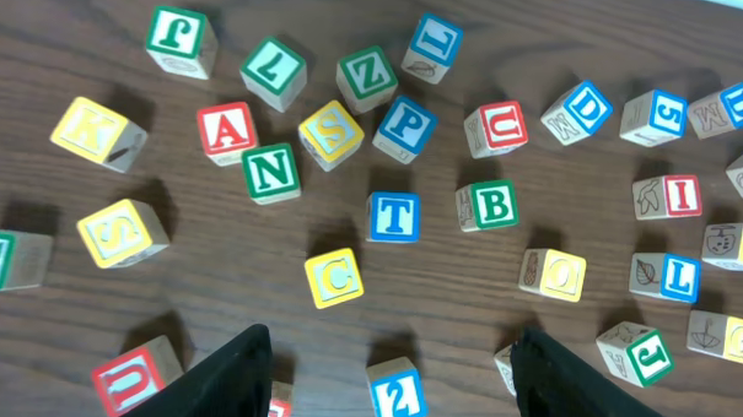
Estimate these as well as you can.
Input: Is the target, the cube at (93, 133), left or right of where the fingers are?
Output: left
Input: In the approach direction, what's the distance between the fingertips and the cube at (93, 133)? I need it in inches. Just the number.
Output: 5.8
